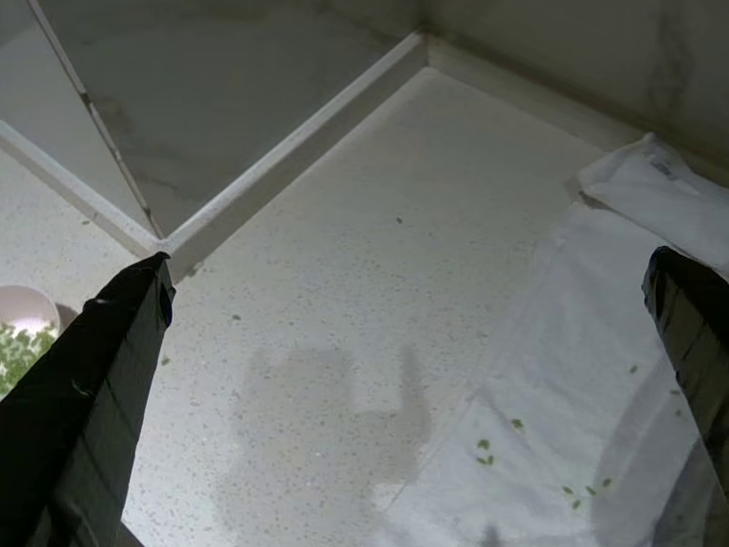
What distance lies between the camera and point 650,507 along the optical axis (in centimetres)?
45.8

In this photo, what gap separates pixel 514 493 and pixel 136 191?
1.305ft

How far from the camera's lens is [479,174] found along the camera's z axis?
0.663m

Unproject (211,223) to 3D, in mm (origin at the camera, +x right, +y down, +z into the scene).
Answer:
(-151, -49, 604)

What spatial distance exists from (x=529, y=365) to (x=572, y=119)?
0.297m

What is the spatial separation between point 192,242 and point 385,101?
0.957 feet

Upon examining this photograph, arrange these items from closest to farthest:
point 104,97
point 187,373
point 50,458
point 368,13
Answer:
point 50,458 < point 104,97 < point 187,373 < point 368,13

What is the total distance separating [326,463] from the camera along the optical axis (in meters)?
0.501

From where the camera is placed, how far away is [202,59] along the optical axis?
1.678ft

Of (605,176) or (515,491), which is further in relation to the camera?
(605,176)

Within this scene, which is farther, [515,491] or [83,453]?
[515,491]

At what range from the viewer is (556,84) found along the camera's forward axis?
0.679m

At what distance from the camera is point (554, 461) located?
0.486m

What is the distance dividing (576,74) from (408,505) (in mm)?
470

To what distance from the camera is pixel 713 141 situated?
60.3cm

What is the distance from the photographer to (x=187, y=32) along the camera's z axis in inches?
19.15

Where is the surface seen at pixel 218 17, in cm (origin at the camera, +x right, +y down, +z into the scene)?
(-11.9, -20.6, 50.3)

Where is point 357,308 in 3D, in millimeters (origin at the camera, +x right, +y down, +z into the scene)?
(-8, 34, 580)

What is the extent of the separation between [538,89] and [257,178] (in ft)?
1.069

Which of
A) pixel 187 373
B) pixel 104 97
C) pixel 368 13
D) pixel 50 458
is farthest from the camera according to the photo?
pixel 368 13

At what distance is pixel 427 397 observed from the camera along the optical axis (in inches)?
20.74

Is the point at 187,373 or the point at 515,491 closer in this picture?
the point at 515,491

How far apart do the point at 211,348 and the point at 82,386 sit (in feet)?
1.608
